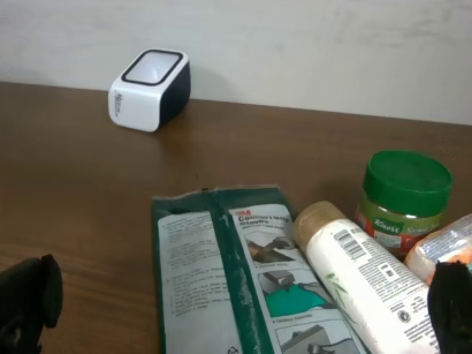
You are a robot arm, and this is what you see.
the ribbed green lid offset from gripper (L/R) - 13.4 cm right
fingers to the ribbed green lid forward along the gripper's axis - 18.3 cm
